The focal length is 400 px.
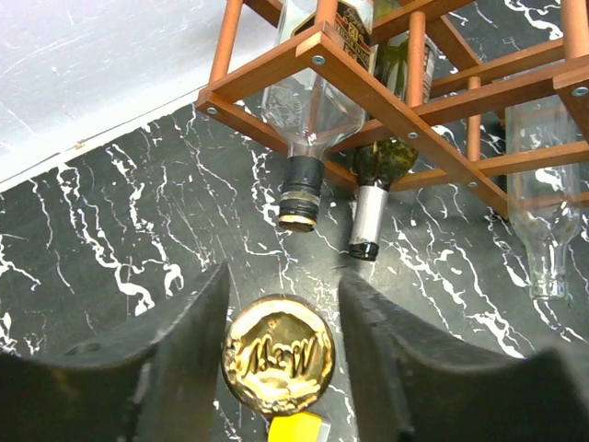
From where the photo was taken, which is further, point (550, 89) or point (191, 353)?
point (550, 89)

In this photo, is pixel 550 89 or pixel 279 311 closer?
pixel 279 311

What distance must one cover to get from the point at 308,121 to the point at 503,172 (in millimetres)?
186

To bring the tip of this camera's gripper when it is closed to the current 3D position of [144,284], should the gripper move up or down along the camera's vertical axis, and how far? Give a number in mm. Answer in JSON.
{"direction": "down", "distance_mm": 47}

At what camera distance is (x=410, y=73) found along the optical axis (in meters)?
0.311

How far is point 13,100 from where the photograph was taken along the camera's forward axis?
388 millimetres

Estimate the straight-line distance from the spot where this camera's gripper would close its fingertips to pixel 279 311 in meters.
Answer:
0.051

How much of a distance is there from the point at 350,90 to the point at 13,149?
1.284ft

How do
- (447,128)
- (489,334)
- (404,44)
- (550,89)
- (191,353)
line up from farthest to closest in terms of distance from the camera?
(447,128) > (489,334) > (404,44) > (550,89) > (191,353)

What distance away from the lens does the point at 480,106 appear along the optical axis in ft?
0.884

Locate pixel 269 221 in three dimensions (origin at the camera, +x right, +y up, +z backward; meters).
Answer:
(-0.028, -0.001, -0.438)

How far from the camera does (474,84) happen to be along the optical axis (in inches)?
15.36

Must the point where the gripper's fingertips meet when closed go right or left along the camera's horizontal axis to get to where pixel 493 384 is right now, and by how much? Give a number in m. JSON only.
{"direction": "right", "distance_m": 0.026}

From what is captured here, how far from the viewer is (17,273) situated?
41.4 centimetres

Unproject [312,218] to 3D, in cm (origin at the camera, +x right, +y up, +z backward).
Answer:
(1.3, 0.2, -28.2)

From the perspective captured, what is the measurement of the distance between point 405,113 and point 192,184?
0.259 metres

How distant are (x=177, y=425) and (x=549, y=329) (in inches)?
17.57

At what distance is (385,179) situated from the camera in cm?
38.4

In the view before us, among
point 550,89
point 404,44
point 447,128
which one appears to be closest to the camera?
point 550,89

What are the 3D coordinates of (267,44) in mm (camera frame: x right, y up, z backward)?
(-34, 219, -494)

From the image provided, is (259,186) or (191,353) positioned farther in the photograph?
(259,186)

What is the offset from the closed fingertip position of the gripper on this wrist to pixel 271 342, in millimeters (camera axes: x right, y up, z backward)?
(-1, -10, 53)

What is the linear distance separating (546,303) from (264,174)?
0.332 metres

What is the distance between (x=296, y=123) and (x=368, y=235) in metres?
0.132

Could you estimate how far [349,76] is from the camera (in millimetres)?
246

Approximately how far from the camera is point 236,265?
423 mm

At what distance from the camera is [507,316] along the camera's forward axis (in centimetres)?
41.5
